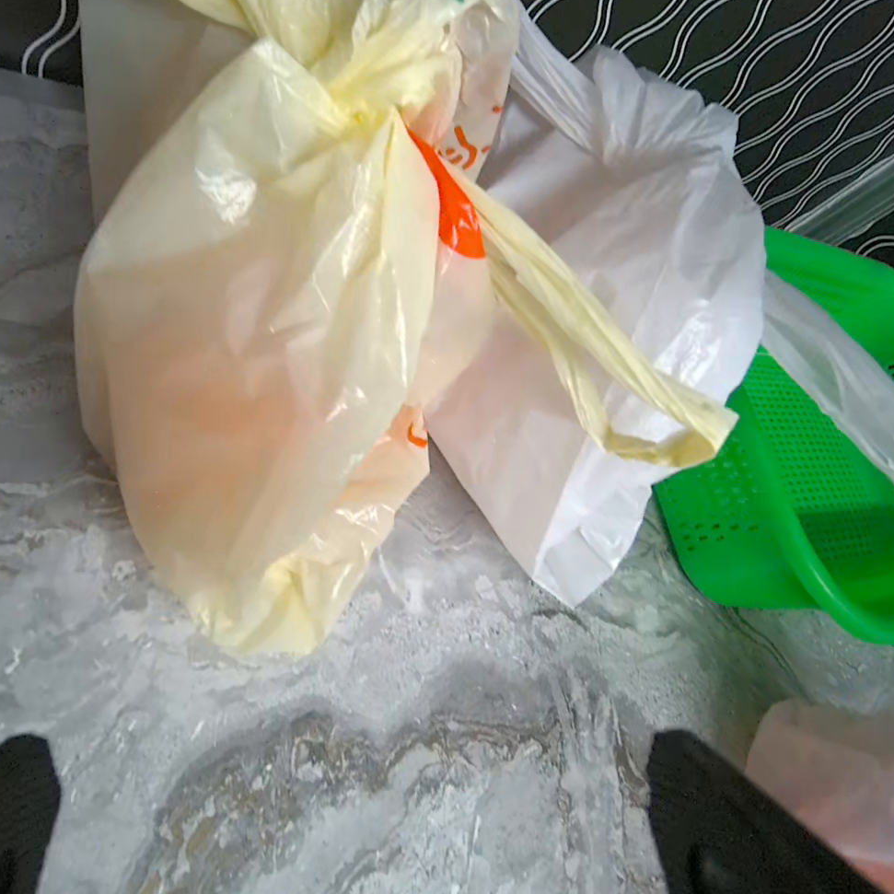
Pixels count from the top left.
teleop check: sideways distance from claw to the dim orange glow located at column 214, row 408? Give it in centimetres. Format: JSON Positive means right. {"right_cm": -4.3}
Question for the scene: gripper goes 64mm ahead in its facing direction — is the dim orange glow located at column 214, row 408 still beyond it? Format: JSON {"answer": true}
